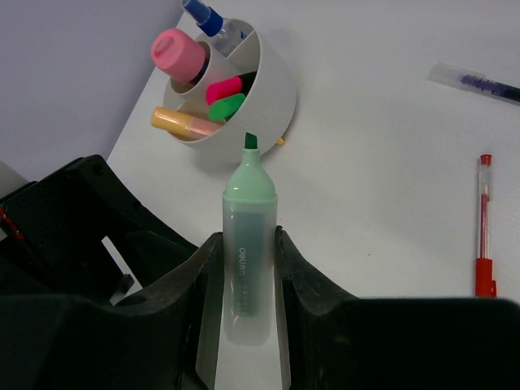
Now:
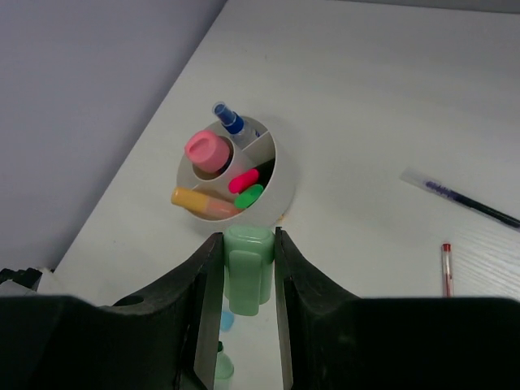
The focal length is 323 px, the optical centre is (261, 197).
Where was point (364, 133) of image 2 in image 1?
[383, 29]
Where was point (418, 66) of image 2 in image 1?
out of view
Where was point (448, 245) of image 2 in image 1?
[487, 157]
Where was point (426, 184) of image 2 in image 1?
[462, 79]
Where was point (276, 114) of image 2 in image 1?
[282, 25]
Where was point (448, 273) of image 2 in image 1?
[485, 193]
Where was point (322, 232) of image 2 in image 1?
[327, 155]
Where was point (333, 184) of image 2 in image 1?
[343, 96]
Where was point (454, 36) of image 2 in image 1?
out of view
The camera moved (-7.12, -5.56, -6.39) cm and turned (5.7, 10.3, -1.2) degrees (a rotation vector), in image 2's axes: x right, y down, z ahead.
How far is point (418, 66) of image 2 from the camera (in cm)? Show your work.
Same point in image 1: out of view, so can't triangulate
Estimated depth ≈ 44.2 cm
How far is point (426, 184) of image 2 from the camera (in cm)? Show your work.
Same point in image 1: (462, 79)
Lens distortion: small
With the camera's turn undone = (462, 79) rotated by (-5.7, -10.3, 1.2) degrees = (386, 126)
Disparity in y = 126 - 184 = -58 px
Pixels from centre = 126 - 197 = -71 px
Depth = (focal length * move down - pixels from centre * move ahead) / disparity = (323 * (-5.56) - (-71) * (-6.39)) / (-58) = (-1795.88 - 453.69) / (-58) = -2249.57 / (-58) = 38.8 cm
